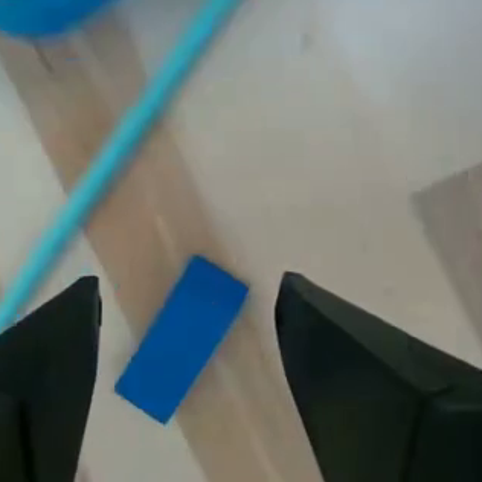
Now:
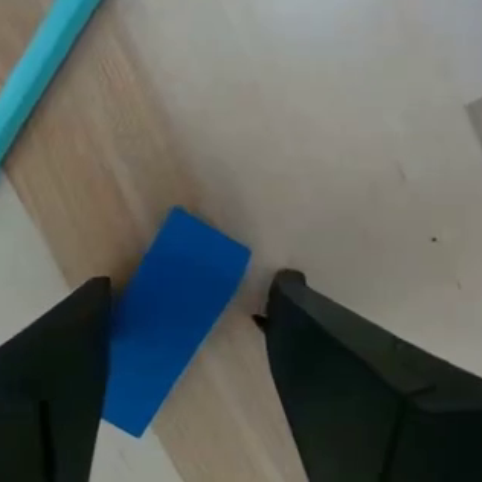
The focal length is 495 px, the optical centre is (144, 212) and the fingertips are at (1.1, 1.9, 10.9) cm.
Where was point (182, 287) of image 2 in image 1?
[203, 312]
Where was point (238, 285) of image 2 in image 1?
[239, 311]
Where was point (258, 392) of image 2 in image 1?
[259, 397]
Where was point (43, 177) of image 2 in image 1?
[110, 235]
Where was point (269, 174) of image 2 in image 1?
[267, 240]
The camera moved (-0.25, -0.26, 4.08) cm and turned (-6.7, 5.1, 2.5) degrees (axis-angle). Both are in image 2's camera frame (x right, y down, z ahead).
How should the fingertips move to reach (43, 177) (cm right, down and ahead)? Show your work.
In image 1: (110, 235)
Lens distortion: small
Corrected for the turn = (110, 235) rotated by (6.7, -5.1, -2.5) degrees = (65, 179)
Parallax in x = 65 - 43 = 22 px
Pixels from centre = 65 - 144 = -79 px
Depth = (focal length * move right - pixels from centre * move ahead) / parallax = (495 * (-0.25) - (-79) * 4.08) / 22 = (-123.75 - (-322.32)) / 22 = 198.57 / 22 = 9.0 cm
Right of the camera = (x - centre x) * depth / focal length = (43 - 144) * 9.0 / 495 = -1.8 cm
Down from the camera = (y - centre y) * depth / focal length = (177 - 212) * 9.0 / 495 = -0.6 cm
From the fingertips = (right, down, depth) - fingertips = (-1.8, -0.6, 9.0) - (1.1, 1.9, 10.9) = (-2.9, -2.5, -1.9) cm
Would closing now pinch that exact spot? no
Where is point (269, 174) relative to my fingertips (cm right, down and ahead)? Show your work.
In image 1: (267, 240)
Lens distortion: small
Corrected for the turn = (267, 240) rotated by (6.7, -5.1, -2.5) degrees = (221, 178)
Parallax in x = 221 - 269 = -48 px
Pixels from centre = 221 - 144 = 77 px
Depth = (focal length * move right - pixels from centre * move ahead) / parallax = (495 * (-0.25) - 77 * 4.08) / (-48) = (-123.75 - 314.16) / (-48) = -437.91 / (-48) = 9.1 cm
Right of the camera = (x - centre x) * depth / focal length = (269 - 144) * 9.1 / 495 = 2.3 cm
Down from the camera = (y - centre y) * depth / focal length = (174 - 212) * 9.1 / 495 = -0.7 cm
From the fingertips = (right, down, depth) - fingertips = (2.3, -0.7, 9.1) - (1.1, 1.9, 10.9) = (1.2, -2.6, -1.8) cm
Would closing now pinch that exact spot? no
